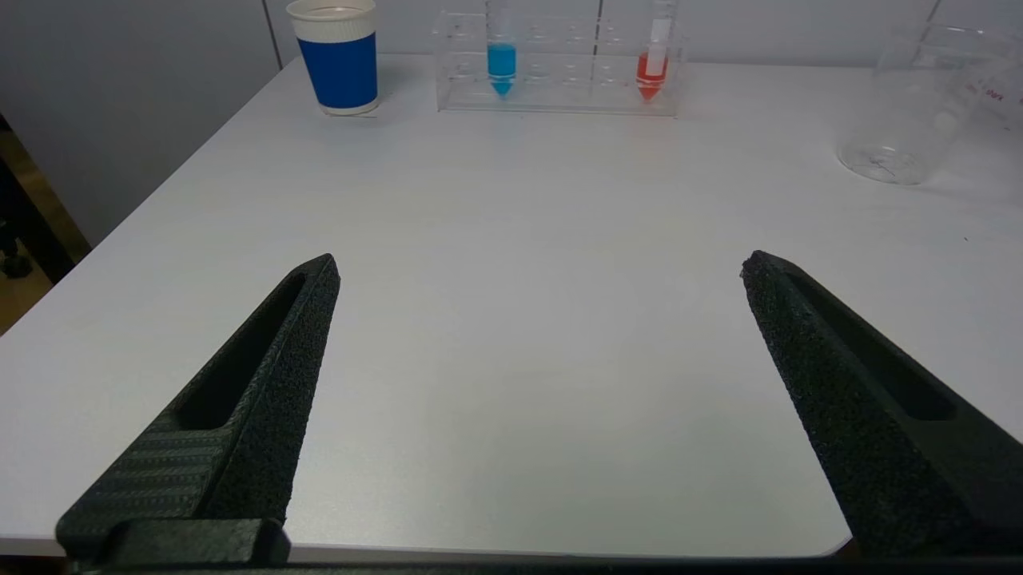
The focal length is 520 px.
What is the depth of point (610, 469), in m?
0.23
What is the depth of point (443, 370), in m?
0.27
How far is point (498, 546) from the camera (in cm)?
20.5
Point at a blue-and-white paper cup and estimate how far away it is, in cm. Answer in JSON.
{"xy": [336, 29], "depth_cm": 44.3}
